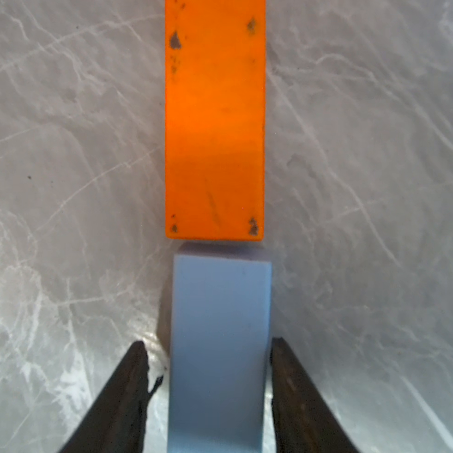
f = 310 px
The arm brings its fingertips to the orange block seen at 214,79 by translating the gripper 0 mm right, 73 mm up and 28 mm forward.
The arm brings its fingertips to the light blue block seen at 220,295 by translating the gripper 2 mm right, 21 mm up and 3 mm forward.
